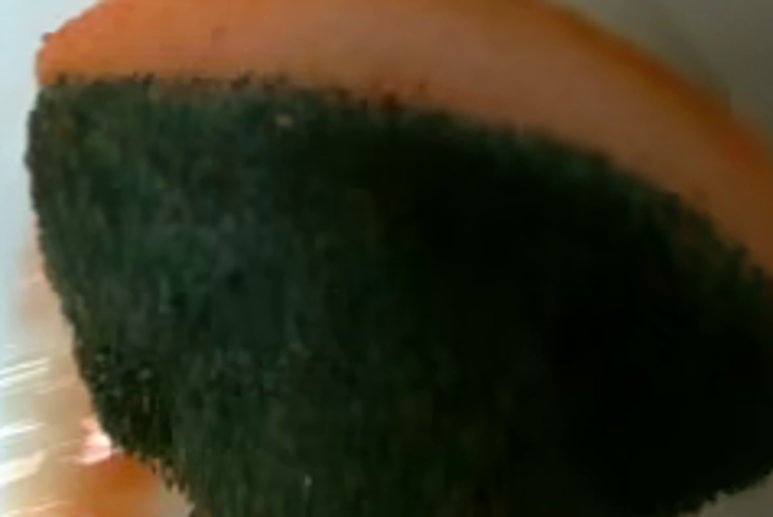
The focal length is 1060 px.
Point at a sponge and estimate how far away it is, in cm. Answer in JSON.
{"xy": [440, 265], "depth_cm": 6.9}
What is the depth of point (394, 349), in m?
0.069
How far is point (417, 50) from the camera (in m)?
0.074
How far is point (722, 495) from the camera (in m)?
0.095
